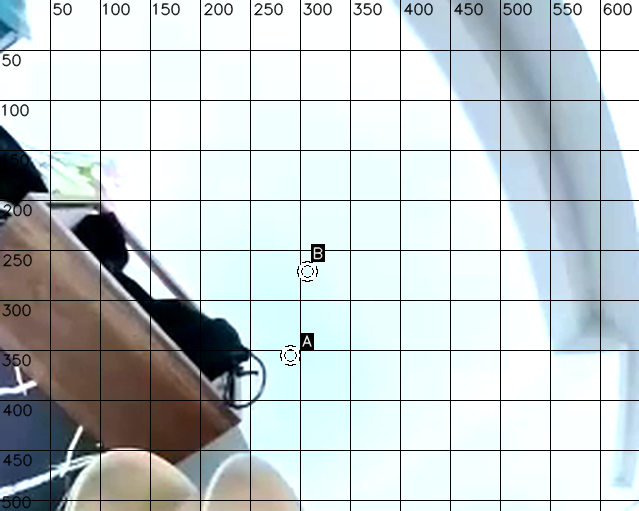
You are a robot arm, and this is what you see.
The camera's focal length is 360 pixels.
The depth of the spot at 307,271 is 62.2 cm.
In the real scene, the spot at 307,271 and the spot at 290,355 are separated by 15.6 cm, point to point.
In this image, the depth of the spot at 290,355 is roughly 64.6 cm.
